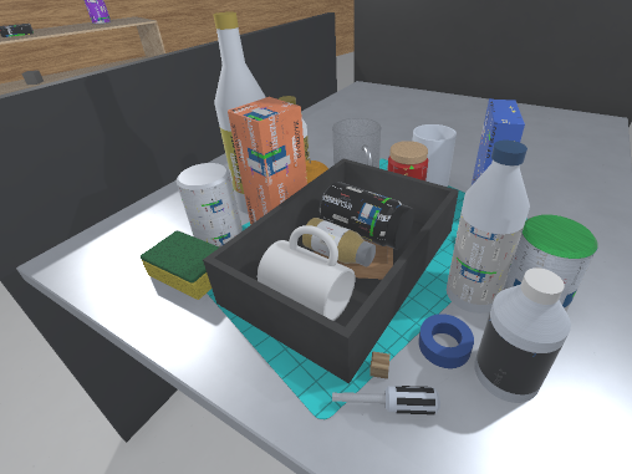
Operator: Which is farther out, the surface at (529,360) or the surface at (448,330)?
Robot: surface at (448,330)
Operator: Need to know if the mug seen at (307,274) is further from the camera than the screwdriver seen at (398,399).
Robot: Yes.
Operator: what is distance between the mug seen at (307,274) and the bottle seen at (523,337)
I need it in cm. No need to be exact. Number only.
Robot: 22
Operator: Let me check the distance from the screwdriver seen at (398,399) to the surface at (205,229). I need it in cm. No need to be exact. Number only.
Robot: 35
